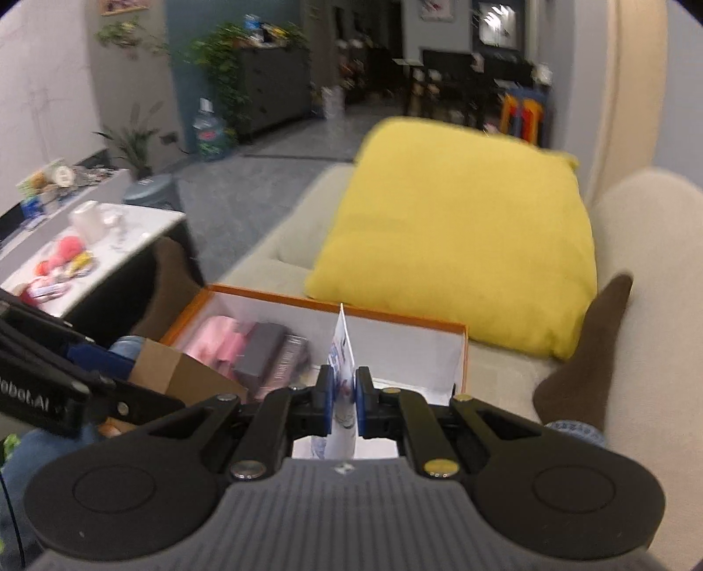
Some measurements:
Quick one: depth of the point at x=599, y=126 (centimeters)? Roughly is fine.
Roughly 117 cm
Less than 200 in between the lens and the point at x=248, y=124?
Yep
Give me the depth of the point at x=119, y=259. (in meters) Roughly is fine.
Roughly 0.69 m
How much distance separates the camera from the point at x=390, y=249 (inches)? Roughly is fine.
Roughly 18 in
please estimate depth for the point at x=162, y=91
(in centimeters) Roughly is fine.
Roughly 200 cm
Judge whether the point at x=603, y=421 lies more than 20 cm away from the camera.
Yep
